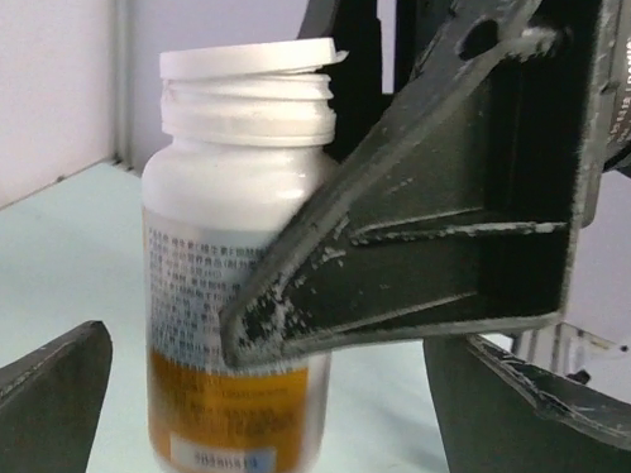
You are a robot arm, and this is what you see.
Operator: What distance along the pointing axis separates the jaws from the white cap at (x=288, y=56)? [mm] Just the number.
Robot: 21
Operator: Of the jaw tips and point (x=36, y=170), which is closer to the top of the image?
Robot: point (x=36, y=170)
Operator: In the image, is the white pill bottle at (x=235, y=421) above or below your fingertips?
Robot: below
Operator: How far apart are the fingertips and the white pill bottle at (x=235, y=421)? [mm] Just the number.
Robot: 31
